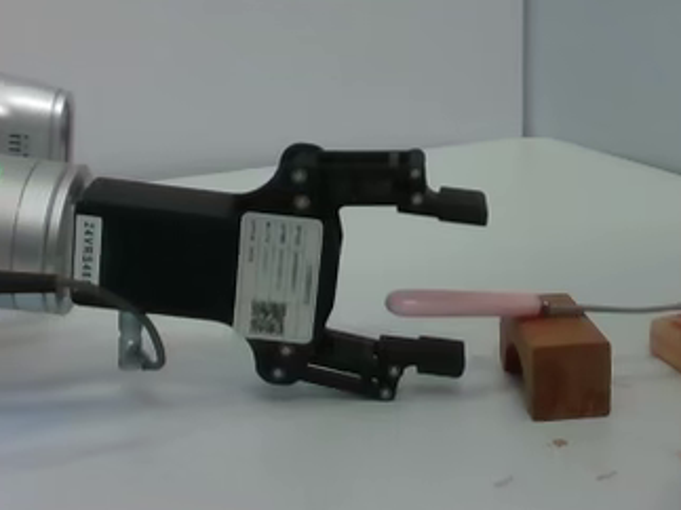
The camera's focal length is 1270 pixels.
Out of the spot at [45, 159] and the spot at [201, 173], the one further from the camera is the spot at [201, 173].
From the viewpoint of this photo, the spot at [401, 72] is 0.93 meters away.
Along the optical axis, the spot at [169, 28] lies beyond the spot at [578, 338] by 0.40 meters.
